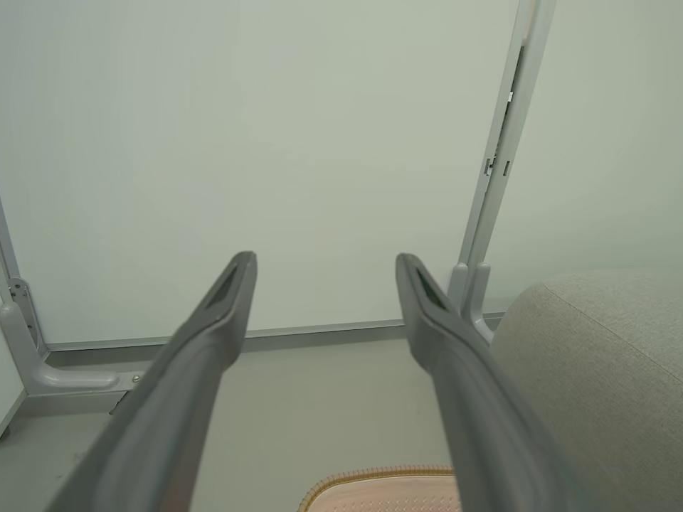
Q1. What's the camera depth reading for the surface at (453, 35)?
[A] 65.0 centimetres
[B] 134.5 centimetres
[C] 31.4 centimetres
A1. A

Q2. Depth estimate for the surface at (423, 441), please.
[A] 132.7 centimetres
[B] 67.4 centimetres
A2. B

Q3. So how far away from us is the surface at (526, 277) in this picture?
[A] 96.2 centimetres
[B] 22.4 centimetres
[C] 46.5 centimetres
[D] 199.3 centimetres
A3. A

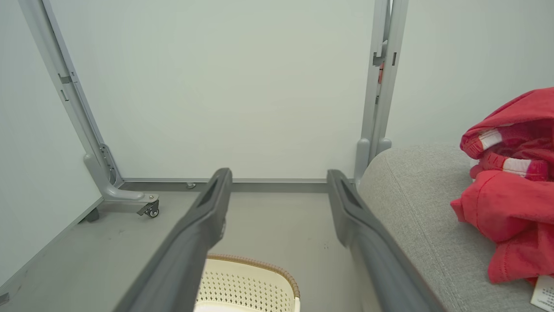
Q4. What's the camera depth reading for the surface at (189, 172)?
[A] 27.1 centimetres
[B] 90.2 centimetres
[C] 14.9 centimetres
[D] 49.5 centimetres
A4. B

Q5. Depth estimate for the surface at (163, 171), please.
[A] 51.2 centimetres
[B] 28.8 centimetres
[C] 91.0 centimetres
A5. C

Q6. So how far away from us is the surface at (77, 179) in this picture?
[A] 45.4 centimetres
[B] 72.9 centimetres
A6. B

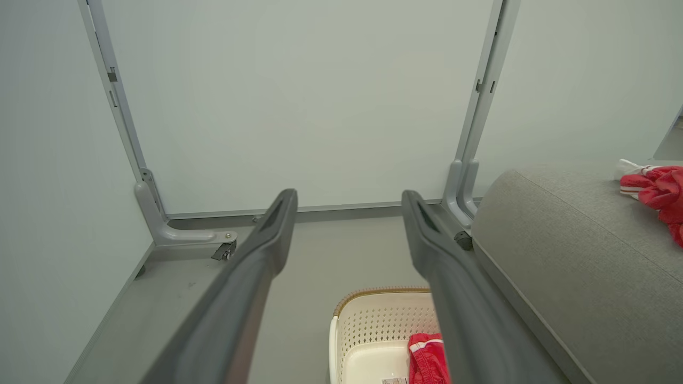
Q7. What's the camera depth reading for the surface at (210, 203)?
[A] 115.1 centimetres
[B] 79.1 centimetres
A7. B

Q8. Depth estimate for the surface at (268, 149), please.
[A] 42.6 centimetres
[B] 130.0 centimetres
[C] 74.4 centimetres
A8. C

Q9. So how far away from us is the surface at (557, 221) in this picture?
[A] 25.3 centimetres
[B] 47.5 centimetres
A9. B

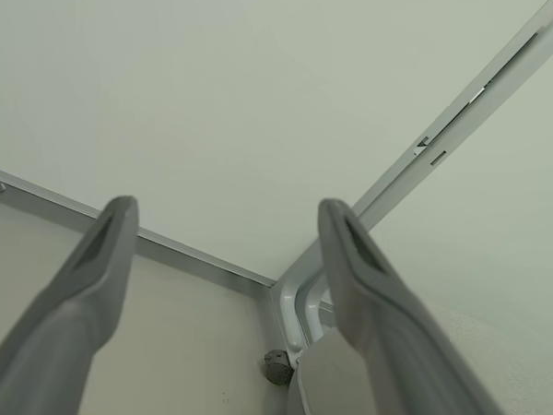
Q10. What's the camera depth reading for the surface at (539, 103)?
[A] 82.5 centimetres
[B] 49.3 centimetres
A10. A

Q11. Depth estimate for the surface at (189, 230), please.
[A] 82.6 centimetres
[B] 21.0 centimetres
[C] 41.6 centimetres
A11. A

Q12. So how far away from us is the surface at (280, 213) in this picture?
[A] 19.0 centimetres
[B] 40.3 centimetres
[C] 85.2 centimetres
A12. C

